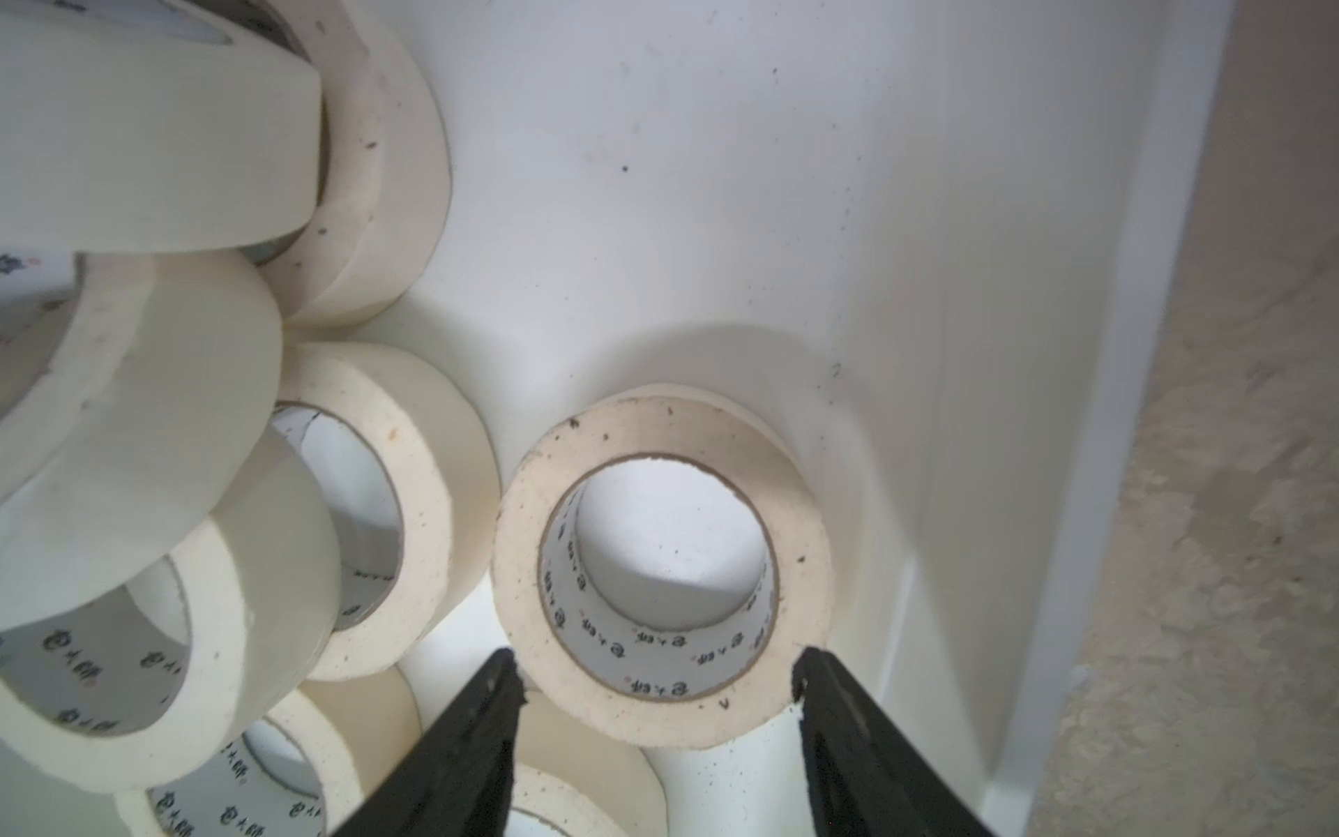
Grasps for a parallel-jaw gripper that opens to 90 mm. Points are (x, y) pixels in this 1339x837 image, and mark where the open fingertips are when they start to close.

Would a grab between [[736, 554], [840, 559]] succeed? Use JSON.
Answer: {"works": true}

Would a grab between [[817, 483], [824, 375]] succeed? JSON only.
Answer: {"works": false, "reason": "finger_hits_object"}

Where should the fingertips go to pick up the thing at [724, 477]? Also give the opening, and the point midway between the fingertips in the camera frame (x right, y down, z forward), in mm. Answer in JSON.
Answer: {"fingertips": [[729, 559], [840, 588]], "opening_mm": 42, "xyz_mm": [46, 56, 176]}

